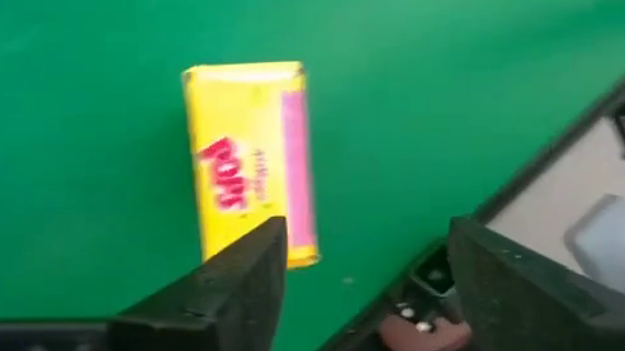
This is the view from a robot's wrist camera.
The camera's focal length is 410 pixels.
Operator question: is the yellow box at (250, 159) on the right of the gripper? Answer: no
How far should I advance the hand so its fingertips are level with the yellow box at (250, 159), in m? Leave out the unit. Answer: 0.032
